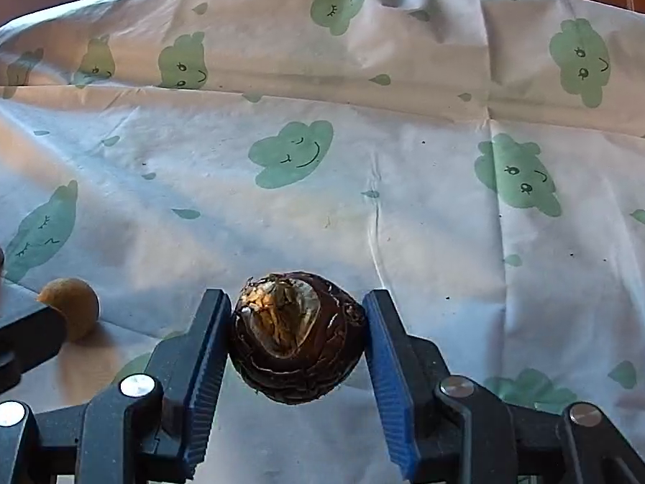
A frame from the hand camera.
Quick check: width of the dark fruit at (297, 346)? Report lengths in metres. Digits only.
0.04
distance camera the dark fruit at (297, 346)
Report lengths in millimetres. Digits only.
101
